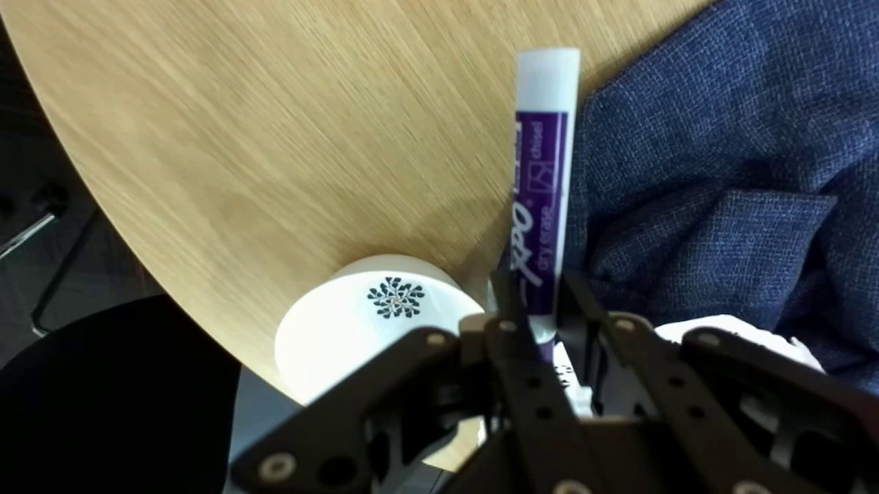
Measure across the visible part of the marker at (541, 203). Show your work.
True span ≈ 1.6 cm
Edge pixels: (513, 202), (566, 205)
Span in pixels = √((566 - 513)² + (205 - 202)²) = 53 px
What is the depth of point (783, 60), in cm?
27.5
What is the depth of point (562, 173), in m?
0.15
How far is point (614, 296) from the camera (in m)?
0.33
